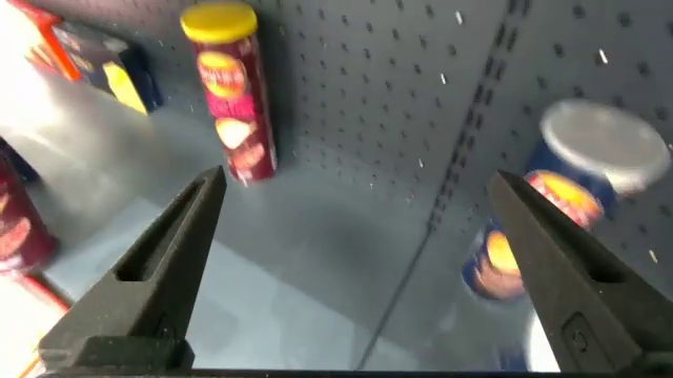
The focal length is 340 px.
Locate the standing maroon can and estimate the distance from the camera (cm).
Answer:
(231, 89), 34.8 cm

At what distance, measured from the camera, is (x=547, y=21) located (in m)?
0.222

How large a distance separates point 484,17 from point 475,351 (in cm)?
29.2

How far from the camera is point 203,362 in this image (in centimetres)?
32.1

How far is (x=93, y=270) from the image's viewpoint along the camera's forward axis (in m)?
0.379

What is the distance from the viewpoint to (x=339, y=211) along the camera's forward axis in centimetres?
42.8

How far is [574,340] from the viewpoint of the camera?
78 millimetres

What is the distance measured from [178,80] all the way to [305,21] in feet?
0.897

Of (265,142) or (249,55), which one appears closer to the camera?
(249,55)

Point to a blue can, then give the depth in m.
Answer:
(573, 200), 0.224 m

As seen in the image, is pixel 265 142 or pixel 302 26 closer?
pixel 302 26

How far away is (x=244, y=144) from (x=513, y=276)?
0.312m

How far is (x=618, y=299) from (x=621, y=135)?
206mm

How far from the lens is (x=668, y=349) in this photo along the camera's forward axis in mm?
61

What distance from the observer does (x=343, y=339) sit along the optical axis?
335mm

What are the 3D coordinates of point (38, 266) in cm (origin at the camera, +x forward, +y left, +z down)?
(37.3, 32.6, 8.5)

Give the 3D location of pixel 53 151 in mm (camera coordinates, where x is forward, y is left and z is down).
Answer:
(499, 415, -56)

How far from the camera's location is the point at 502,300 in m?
0.346

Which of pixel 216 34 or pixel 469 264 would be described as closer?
pixel 216 34
